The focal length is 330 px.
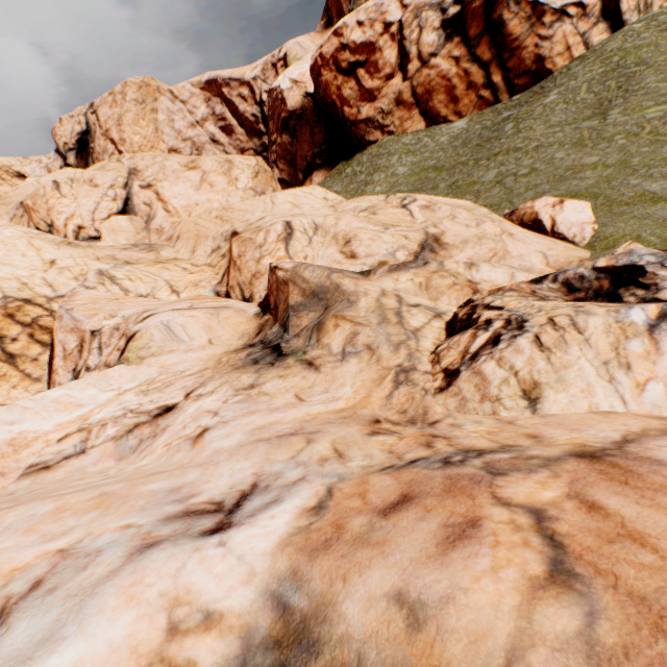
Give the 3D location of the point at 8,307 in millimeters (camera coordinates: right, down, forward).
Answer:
(-12586, -990, 12930)

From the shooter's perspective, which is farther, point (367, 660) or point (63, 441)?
point (63, 441)

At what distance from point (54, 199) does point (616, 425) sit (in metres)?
36.3

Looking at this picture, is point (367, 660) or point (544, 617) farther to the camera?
point (367, 660)

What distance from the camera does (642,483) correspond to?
2279 millimetres

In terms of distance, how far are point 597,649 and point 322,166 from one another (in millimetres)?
44052

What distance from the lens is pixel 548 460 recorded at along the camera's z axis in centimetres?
291

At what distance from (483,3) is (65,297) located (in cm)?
3647

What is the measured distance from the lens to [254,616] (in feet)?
7.25

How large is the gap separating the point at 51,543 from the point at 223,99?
6557cm

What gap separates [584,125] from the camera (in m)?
19.4

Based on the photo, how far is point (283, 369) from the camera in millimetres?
8016

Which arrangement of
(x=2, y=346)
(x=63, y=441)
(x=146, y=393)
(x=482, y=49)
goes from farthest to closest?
(x=482, y=49) → (x=2, y=346) → (x=146, y=393) → (x=63, y=441)

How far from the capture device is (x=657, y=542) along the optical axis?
67.5 inches

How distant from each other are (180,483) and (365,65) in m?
40.4

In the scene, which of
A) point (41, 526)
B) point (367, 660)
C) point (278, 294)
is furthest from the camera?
point (278, 294)

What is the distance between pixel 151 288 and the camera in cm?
1556

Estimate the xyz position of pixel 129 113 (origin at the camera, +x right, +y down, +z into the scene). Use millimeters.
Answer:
(-34823, -37673, 57000)

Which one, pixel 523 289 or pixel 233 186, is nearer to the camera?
pixel 523 289

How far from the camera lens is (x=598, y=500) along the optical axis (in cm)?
216

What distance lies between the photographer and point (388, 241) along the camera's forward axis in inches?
507

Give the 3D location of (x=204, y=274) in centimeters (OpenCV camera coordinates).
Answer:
(-649, -297, 1683)

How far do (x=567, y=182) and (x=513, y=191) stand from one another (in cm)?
245
